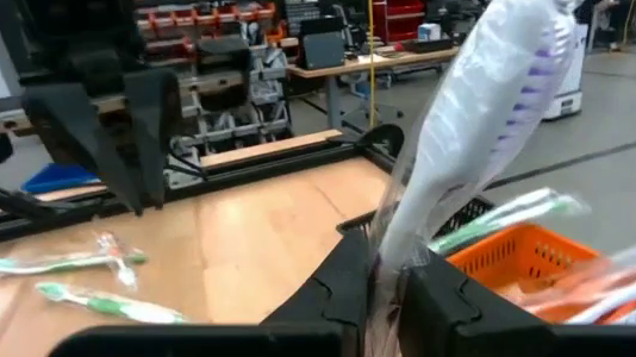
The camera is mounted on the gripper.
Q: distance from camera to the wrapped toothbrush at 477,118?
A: Approx. 6.9 centimetres
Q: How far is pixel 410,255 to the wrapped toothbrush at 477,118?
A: Approx. 3.2 centimetres
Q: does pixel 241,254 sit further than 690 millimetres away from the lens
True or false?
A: False
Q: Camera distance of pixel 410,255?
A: Approx. 8.2 centimetres
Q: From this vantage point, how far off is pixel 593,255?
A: Approx. 29.5 centimetres
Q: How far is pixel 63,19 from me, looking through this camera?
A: Approx. 20.8 centimetres
